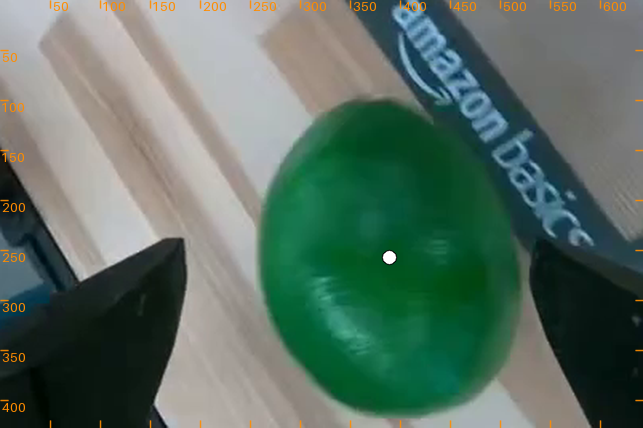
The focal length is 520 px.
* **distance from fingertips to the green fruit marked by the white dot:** 0.5 inches
